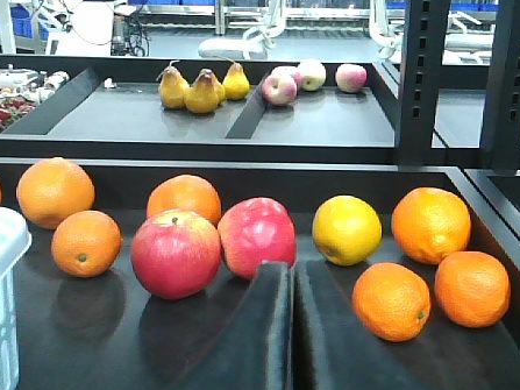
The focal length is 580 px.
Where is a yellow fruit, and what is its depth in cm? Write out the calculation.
Position in the image: (346, 227)
Edge pixels: (321, 205), (371, 254)
Size in the image = sqrt((371 - 321)**2 + (254 - 205)**2) = 70 px
Physical size ~ 8.2 cm
Distance from the camera = focal length * physical size / size in the image = 580 * 8.2 / 70 = 67.9 cm
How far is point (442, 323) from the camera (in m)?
0.599
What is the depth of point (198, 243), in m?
0.612
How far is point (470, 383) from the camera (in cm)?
51.9
